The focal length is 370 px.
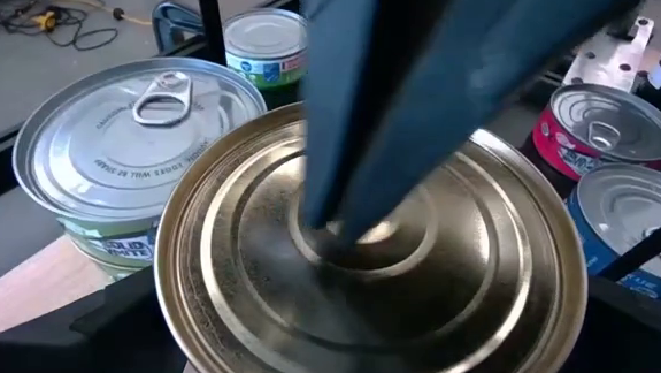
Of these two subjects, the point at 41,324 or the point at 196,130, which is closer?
the point at 41,324

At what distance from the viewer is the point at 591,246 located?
0.214 m

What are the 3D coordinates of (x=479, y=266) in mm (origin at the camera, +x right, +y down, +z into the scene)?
(29, 16, 73)

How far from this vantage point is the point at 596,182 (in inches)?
9.31

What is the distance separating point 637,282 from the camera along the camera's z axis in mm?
203

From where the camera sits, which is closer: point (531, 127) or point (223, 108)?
point (223, 108)

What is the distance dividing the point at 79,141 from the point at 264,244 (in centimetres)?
9.8

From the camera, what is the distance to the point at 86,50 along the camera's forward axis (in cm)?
188.1

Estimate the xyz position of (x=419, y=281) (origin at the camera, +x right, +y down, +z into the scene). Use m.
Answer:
(0.017, 0.018, 0.071)

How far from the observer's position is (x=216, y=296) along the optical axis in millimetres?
68

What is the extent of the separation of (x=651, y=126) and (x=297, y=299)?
0.325 metres

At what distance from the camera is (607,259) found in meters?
0.205

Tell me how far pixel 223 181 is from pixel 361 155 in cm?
4.5

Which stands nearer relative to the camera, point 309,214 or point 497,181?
point 309,214

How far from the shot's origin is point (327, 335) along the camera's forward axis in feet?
0.210

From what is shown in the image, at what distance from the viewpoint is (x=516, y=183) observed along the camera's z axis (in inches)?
3.28

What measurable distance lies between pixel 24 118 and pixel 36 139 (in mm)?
1886

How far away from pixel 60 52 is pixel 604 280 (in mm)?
2387

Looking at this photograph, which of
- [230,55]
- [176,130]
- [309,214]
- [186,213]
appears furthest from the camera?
[230,55]

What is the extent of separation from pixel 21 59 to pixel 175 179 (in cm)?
232.8

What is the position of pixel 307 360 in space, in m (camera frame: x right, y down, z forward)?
(-0.004, 0.029, 0.062)

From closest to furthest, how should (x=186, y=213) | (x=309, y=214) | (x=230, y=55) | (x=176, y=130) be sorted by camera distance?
(x=309, y=214) < (x=186, y=213) < (x=176, y=130) < (x=230, y=55)

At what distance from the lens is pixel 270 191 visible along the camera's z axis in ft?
0.271
